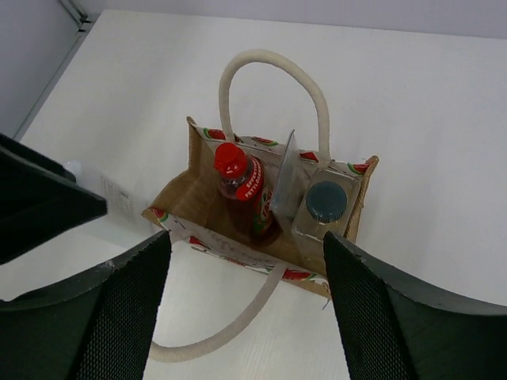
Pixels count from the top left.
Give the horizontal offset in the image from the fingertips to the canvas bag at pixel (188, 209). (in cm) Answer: Measured sideways from the fingers, the position of the canvas bag is 7.5 cm left.
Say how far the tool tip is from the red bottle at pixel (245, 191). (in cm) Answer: The Euclidean distance from the gripper fingertips to the red bottle at pixel (245, 191) is 15.8 cm.
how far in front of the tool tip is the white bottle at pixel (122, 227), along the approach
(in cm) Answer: Depth-wise, along the approach, the white bottle at pixel (122, 227) lies in front of the fingers by 15.5 cm.
